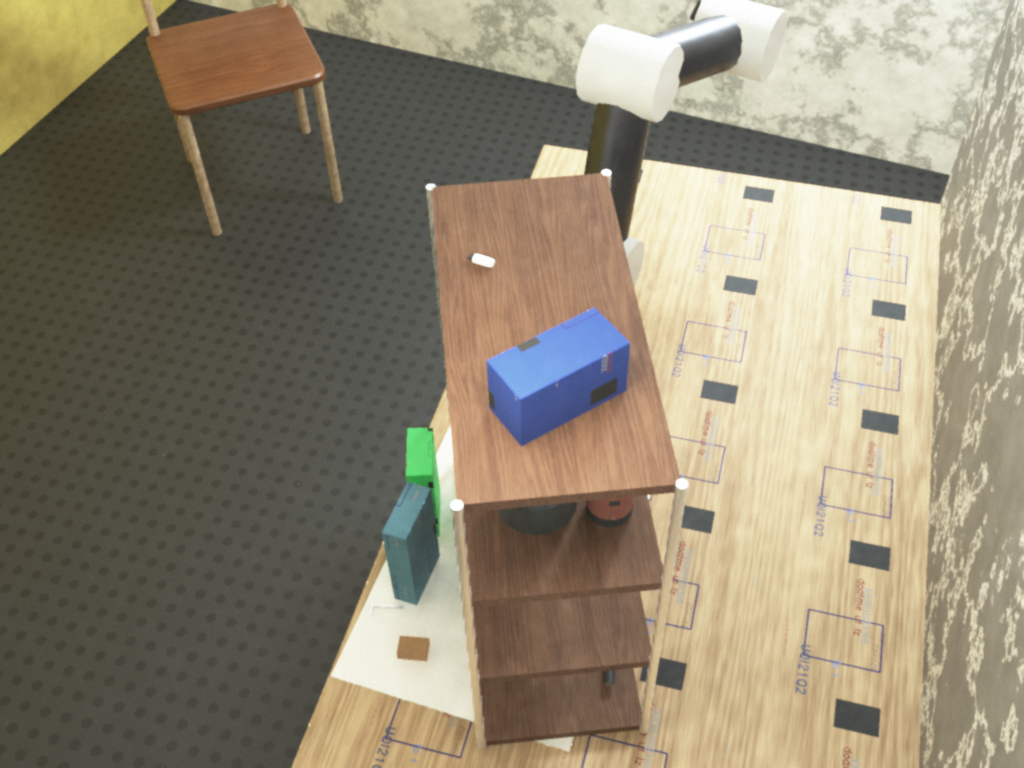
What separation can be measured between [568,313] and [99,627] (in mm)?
1770

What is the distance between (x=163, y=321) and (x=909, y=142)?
2303 millimetres

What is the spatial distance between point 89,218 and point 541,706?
2.557 meters

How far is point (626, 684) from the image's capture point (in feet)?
5.013

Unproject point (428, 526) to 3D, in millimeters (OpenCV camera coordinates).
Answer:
(-117, 199, 1585)

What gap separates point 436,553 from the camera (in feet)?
5.447

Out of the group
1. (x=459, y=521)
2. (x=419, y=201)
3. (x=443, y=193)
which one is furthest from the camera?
(x=419, y=201)

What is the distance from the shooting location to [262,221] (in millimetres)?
3451

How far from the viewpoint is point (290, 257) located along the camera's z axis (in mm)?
3343

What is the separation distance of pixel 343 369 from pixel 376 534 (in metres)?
0.544

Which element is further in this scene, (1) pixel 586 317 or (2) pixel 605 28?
(2) pixel 605 28

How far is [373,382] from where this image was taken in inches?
118.76

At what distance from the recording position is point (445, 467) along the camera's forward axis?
1789 millimetres

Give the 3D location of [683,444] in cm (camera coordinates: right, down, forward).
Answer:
(27.4, 9.7, 181.2)

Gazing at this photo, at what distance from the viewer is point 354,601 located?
101.78 inches

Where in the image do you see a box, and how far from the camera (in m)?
(411, 543), 1.526 m

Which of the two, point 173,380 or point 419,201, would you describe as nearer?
point 173,380

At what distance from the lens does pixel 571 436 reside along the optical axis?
44.08 inches
